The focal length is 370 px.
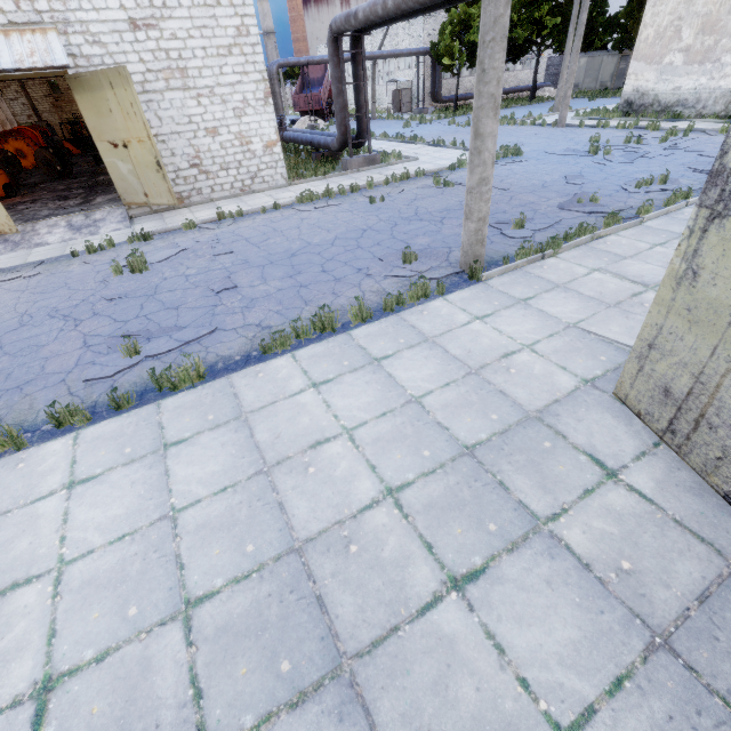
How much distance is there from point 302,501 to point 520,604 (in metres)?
2.10

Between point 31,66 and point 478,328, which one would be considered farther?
point 31,66

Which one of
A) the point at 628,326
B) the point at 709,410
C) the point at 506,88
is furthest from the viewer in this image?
the point at 506,88

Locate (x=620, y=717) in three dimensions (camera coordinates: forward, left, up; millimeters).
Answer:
(2311, -1614, -2228)

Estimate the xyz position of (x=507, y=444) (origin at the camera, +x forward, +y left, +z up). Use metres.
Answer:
(4.05, -1.57, -0.88)

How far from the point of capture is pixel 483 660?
8.50 feet

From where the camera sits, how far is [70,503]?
155 inches

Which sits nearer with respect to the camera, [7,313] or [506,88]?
[7,313]

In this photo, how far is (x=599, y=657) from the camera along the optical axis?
2553mm

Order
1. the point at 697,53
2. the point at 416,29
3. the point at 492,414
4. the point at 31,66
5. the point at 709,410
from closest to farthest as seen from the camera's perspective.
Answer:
the point at 709,410
the point at 492,414
the point at 31,66
the point at 697,53
the point at 416,29

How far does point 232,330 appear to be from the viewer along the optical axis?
21.5 ft

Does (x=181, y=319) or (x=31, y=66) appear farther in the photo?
(x=31, y=66)

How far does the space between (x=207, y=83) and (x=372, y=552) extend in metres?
16.5

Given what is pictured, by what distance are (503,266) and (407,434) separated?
185 inches

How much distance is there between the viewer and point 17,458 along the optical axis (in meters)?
4.53

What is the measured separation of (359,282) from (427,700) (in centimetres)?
657

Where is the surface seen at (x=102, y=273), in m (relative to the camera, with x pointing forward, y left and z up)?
(9.39, 6.76, 2.36)

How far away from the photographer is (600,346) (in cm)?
527

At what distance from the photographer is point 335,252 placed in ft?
29.9

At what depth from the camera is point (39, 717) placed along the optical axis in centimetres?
255

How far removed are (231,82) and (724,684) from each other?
18329 mm

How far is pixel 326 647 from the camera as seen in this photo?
8.97ft

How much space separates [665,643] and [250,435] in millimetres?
4160
